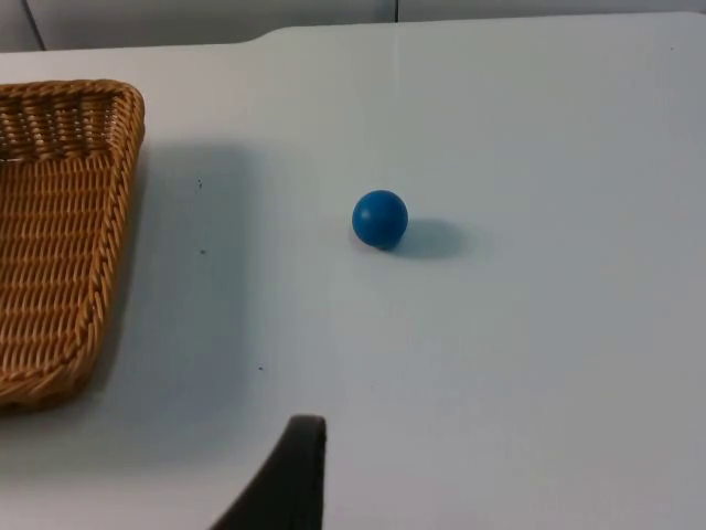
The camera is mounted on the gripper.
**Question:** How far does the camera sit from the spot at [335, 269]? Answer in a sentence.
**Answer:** It's roughly 51.6 cm from the lens.

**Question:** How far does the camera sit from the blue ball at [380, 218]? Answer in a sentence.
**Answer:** It's roughly 50.2 cm from the lens.

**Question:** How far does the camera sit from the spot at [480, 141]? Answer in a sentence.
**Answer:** It's roughly 61.3 cm from the lens.

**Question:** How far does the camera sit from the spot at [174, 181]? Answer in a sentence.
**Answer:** It's roughly 58.3 cm from the lens.

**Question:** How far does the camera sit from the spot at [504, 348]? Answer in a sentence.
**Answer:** It's roughly 46.6 cm from the lens.

